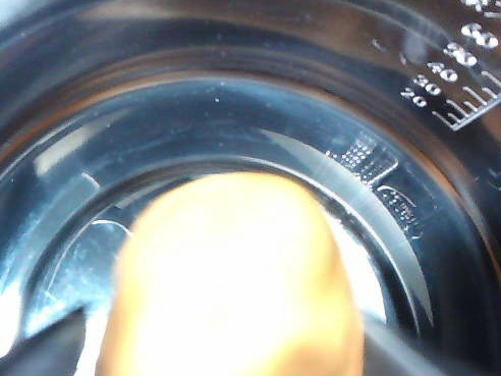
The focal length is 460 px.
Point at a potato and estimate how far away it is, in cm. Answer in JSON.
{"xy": [227, 331], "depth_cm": 9.3}
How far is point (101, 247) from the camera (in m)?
0.168
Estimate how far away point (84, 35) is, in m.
0.114
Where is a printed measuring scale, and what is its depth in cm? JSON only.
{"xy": [482, 51], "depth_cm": 10.1}
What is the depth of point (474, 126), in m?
0.119
